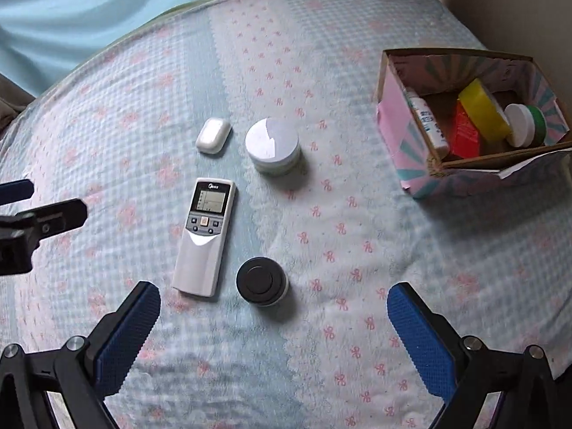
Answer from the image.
If objects are stored in an array ordered by image column, with index 0 at the left, which gets the last index: the yellow tape roll at (487, 115) or the white lid at (272, 139)?
(A) the white lid (B) the yellow tape roll
=> B
Suppose the image is cut down the middle and the two halves trade places. Would the yellow tape roll at (487, 115) then sit in the left-hand half?
(A) yes (B) no
=> A
